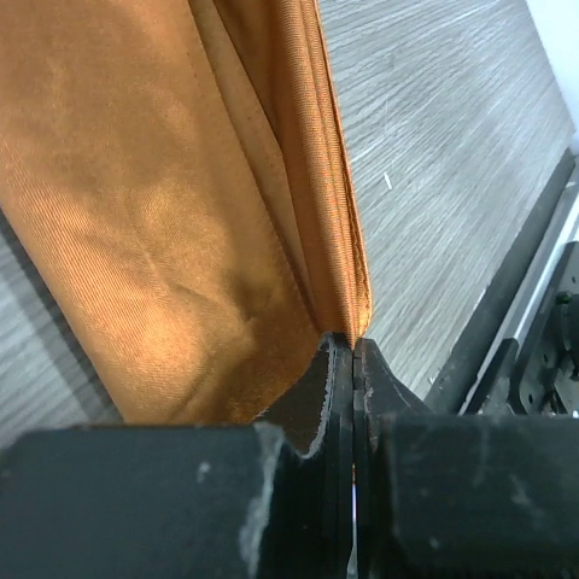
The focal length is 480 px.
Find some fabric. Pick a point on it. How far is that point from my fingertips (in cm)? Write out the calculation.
Where the fingertips would meet: at (351, 350), depth ≈ 14.9 cm
Fabric: at (161, 157), depth ≈ 15.5 cm
Forward = object depth - fingertip depth = 15.5 - 14.9 = 0.6 cm
Right of the fingertips ≈ -6.3 cm
Down from the fingertips ≈ -6.3 cm
Total distance = √(forward² + right² + down²) = √(0.6² + (-6.3)² + (-6.3)²) = 8.9 cm
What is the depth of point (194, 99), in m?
0.166
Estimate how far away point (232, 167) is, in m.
0.172
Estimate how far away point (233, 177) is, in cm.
17.2
